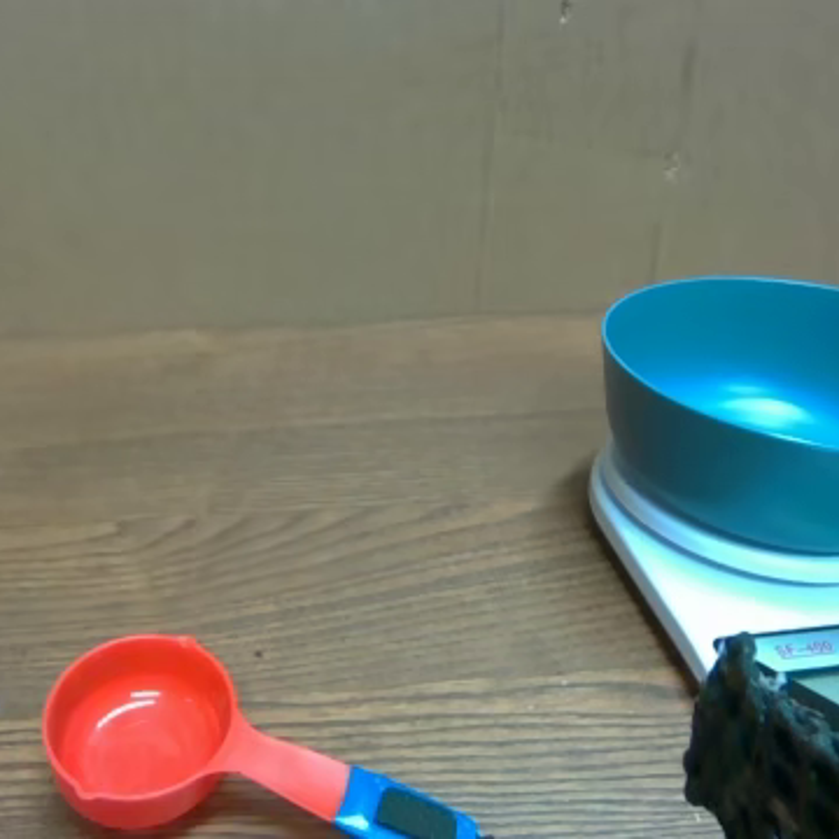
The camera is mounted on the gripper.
You point straight at the scoop at (150, 732) after moving 7 cm left and 15 cm down.
From the fingertips, the distance to the blue bowl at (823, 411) comes to 38 cm.
The scoop at (150, 732) lies ahead of the gripper tips, along the gripper axis, by 12 cm.
